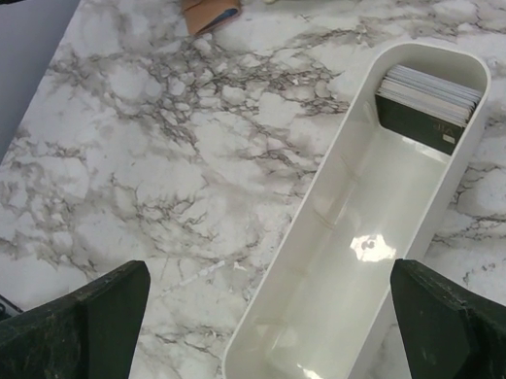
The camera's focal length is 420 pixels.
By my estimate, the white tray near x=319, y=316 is 412 mm from the camera.
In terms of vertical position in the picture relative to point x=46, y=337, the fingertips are further up.
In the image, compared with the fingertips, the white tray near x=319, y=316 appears lower.
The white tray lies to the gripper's right.
